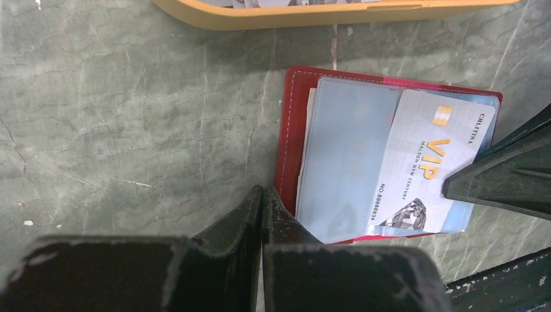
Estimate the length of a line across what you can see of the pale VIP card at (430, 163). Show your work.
Physical span ≈ 8.4 cm
Edges: (412, 228), (449, 98)
Apparent span = √((449 - 412)² + (228 - 98)²) = 135 px
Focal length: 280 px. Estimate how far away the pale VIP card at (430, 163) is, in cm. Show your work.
Distance = focal length × physical span / apparent span = 280 × 8.4 / 135 = 17.4 cm
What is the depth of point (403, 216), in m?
0.18
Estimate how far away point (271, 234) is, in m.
0.08
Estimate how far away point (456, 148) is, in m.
0.17
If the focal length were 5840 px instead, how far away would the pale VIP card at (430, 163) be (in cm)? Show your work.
Distance = focal length × physical span / apparent span = 5840 × 8.4 / 135 = 363.4 cm
